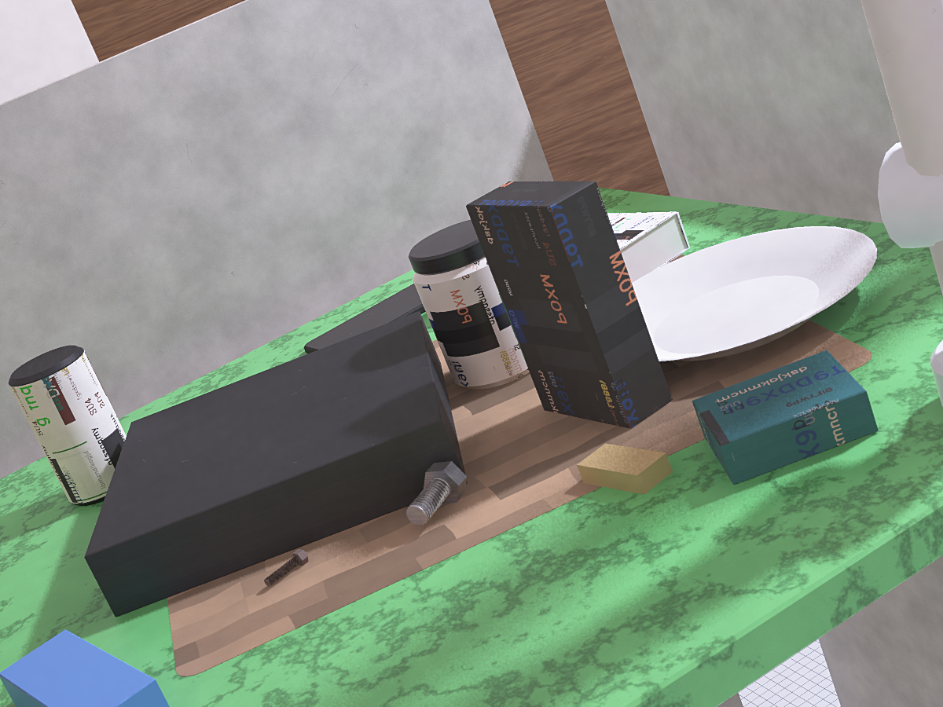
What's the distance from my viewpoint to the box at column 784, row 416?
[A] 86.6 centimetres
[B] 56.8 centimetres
[A]
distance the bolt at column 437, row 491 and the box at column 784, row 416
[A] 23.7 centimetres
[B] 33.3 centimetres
[A]
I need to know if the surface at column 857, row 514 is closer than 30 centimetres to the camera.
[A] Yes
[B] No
[B]
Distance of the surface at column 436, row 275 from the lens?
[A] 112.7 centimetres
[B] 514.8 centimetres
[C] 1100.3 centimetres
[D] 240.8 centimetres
[A]
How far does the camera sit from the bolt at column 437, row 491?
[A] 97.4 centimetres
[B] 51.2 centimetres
[A]
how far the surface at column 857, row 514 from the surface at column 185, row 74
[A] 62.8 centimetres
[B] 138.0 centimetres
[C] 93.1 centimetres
[C]
